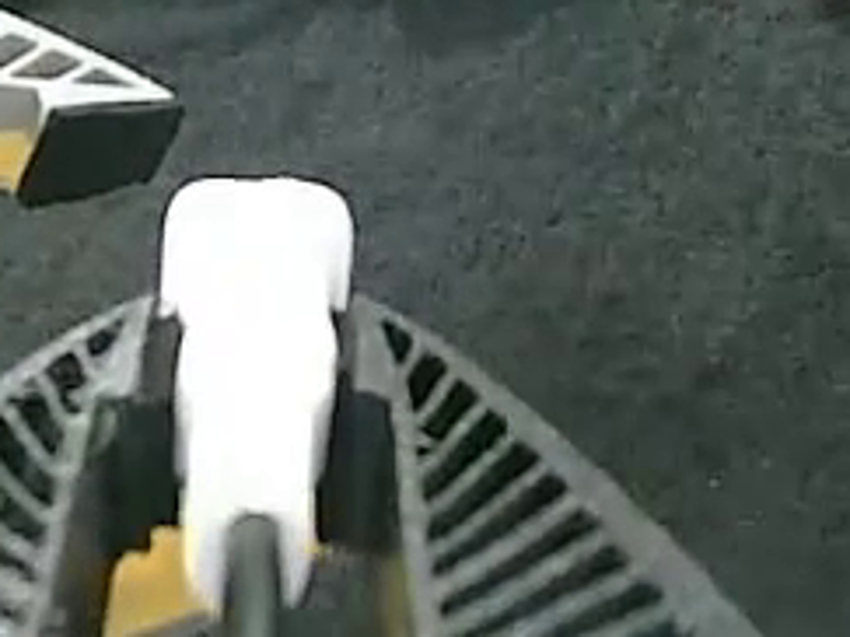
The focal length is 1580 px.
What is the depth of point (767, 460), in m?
0.19
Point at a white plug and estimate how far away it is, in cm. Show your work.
Position in the image: (260, 239)
Opposite edges: (175, 389), (332, 398)
Span in pixels = sqrt((332 - 175)**2 + (398 - 389)**2) = 157 px
True span ~ 1.2 cm
Distance from the camera = focal length * true span / span in pixels = 1580 * 1.2 / 157 = 12.1 cm
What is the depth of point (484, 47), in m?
0.23
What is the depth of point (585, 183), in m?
0.22
